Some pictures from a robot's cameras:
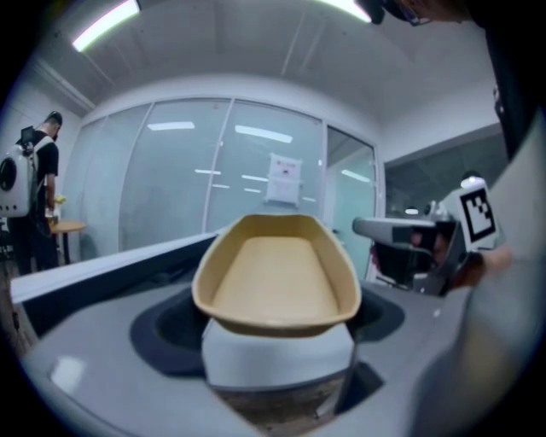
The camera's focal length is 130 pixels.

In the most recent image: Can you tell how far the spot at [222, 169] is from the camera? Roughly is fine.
42 in

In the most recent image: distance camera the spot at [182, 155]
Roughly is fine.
39 in

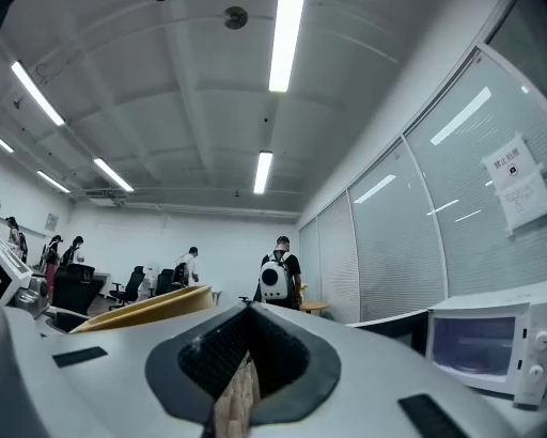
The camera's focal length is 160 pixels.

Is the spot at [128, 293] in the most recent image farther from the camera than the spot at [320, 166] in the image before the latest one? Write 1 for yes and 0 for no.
1

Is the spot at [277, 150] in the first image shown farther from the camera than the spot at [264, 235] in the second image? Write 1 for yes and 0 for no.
0

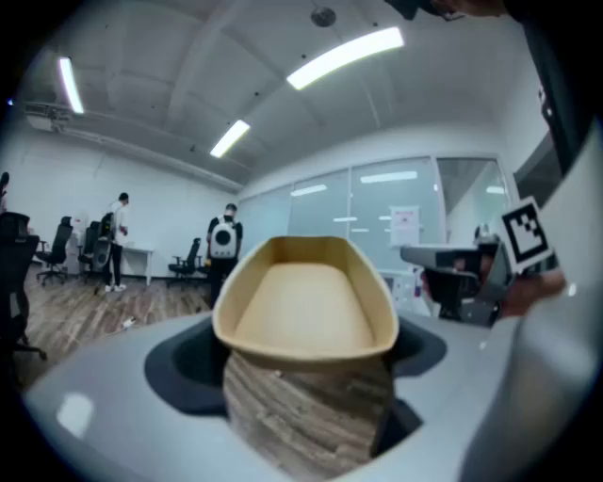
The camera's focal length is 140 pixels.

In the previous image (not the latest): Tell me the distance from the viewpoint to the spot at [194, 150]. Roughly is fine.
120 in

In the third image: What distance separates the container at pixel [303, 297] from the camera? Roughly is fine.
5 in

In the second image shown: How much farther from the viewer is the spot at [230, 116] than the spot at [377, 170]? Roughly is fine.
32 in

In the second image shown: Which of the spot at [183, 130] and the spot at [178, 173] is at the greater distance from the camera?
the spot at [178, 173]

